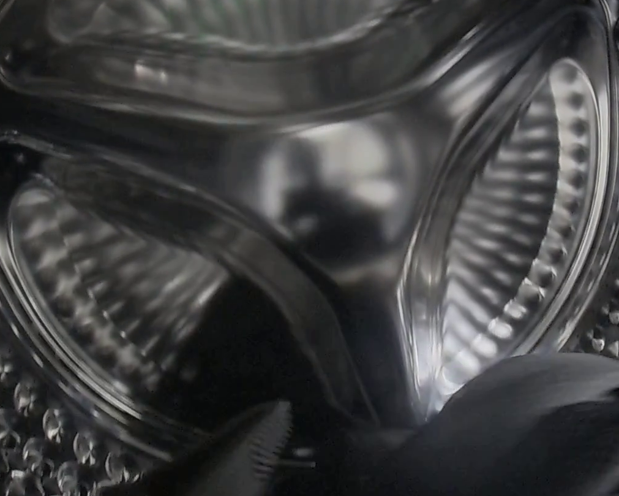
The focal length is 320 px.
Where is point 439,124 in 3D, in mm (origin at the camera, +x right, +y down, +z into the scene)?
(67, -66, 151)

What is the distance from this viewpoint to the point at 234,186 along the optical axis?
156mm

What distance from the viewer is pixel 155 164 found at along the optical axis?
0.524ft

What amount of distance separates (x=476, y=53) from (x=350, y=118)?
0.280ft

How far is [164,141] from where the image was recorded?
15.7 centimetres

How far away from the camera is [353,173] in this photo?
158 mm

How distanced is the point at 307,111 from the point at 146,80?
8.9 cm

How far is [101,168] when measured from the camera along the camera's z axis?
0.530 feet

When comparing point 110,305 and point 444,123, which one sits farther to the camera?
point 110,305

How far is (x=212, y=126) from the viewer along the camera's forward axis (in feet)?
0.501

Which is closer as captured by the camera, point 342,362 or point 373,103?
point 373,103

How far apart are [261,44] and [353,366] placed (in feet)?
0.625

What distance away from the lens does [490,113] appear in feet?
0.501

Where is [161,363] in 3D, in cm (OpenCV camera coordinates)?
(-11.2, 8.4, 22.7)

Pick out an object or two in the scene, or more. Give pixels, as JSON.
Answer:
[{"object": "bunched cloth", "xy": [554, 469]}]

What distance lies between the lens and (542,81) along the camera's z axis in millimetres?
159

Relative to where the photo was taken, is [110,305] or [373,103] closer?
[373,103]

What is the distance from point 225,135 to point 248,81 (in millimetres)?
30
